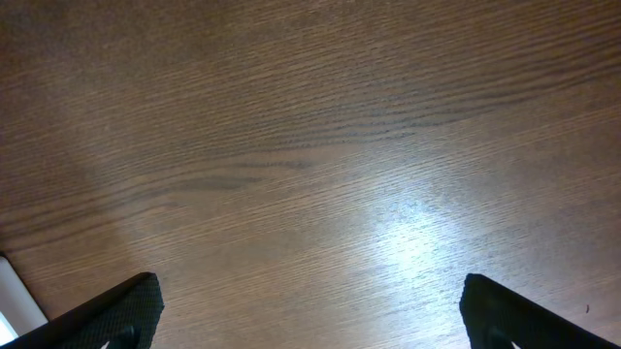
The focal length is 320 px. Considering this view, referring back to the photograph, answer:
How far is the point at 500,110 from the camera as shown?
22.4cm

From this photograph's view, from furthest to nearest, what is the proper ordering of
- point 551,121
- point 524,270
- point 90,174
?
point 524,270 > point 551,121 > point 90,174

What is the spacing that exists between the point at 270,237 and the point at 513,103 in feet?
0.662

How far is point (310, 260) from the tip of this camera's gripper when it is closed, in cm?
15.7

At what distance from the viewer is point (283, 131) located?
21.3 centimetres

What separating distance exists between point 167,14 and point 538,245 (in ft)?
1.086

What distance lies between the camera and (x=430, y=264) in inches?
10.29

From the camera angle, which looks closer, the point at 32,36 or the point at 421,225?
the point at 32,36

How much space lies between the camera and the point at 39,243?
221 millimetres

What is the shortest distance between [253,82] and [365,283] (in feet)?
0.592

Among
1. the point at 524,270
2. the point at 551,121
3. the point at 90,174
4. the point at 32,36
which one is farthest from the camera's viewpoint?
the point at 524,270

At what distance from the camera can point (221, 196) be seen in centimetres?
22.3

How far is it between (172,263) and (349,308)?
14.9cm

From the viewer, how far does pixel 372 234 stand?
24.6cm

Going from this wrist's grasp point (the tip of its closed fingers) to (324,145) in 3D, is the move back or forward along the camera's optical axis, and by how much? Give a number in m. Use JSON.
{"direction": "forward", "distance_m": 0.124}

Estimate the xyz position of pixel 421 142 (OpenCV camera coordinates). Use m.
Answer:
(0.082, -0.022, 0.226)

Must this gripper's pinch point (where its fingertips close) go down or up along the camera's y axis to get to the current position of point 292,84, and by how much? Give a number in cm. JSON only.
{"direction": "up", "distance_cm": 9.2}

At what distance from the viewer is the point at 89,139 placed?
0.202m

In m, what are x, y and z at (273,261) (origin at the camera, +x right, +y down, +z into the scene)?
(-0.027, 0.068, 0.245)

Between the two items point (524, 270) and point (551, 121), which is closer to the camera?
point (551, 121)

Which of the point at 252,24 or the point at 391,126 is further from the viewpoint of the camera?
the point at 391,126

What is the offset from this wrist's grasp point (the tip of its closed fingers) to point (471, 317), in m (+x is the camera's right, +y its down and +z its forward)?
(0.047, 0.006, -0.006)

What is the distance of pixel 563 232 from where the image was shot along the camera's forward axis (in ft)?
0.869

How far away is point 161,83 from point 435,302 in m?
0.276

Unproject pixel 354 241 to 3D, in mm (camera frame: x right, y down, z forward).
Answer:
(37, 54, 246)

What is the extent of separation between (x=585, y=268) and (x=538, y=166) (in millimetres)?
121

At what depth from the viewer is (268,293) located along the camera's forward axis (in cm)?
25.4
